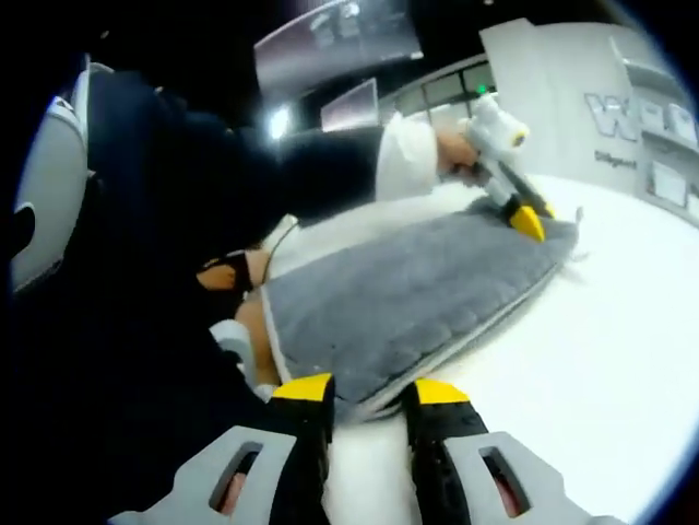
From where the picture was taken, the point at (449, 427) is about 6.3 cm away.
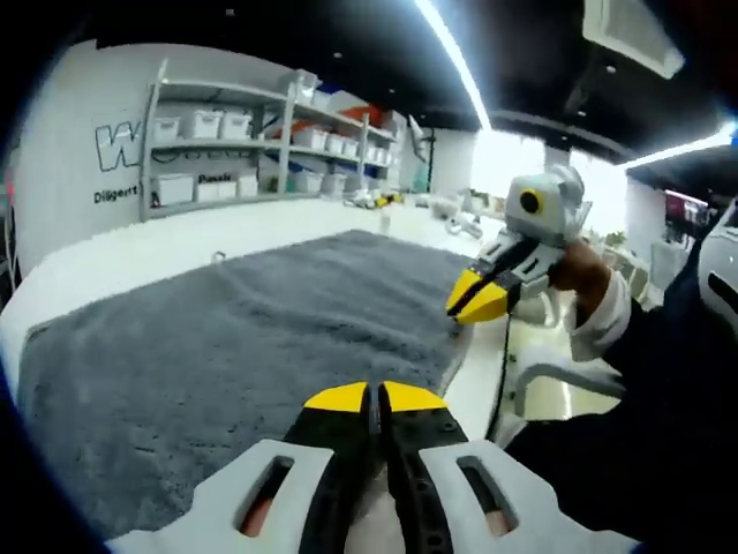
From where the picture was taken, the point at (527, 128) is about 399.4 cm away.
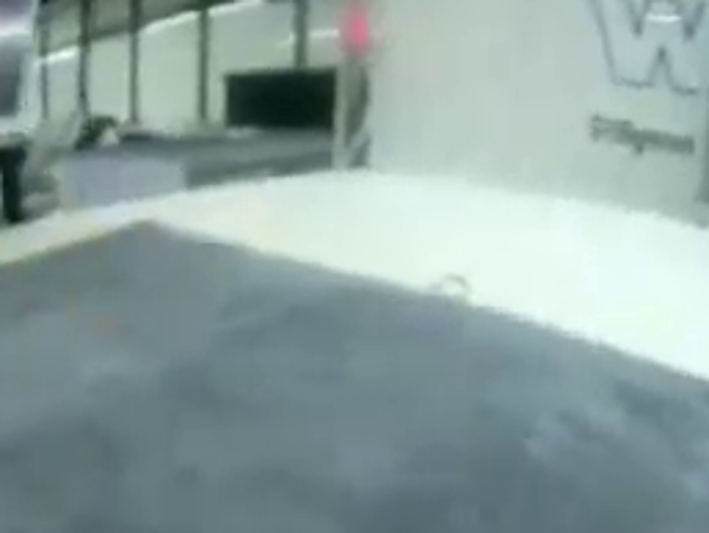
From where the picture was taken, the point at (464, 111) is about 282.7 cm away.
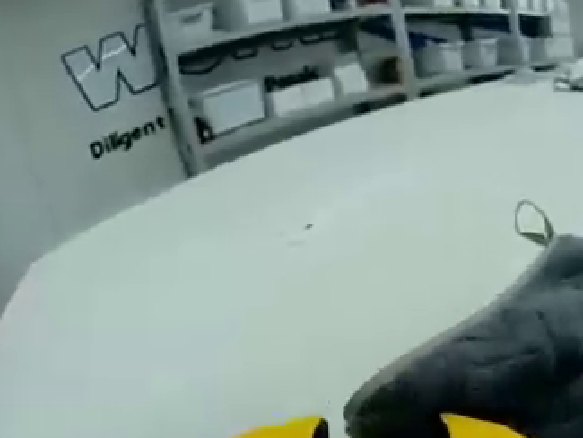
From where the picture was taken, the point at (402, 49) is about 244.2 cm away.
